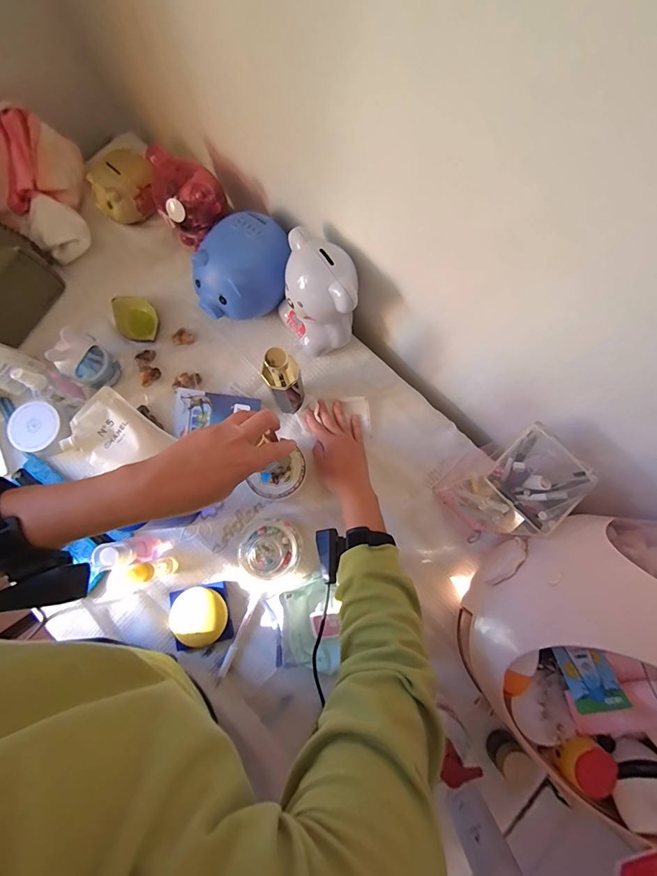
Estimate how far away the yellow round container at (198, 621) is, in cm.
55.4
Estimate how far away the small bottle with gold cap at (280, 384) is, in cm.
54.5
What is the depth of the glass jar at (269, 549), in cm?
54.0
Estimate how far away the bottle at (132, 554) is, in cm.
52.2
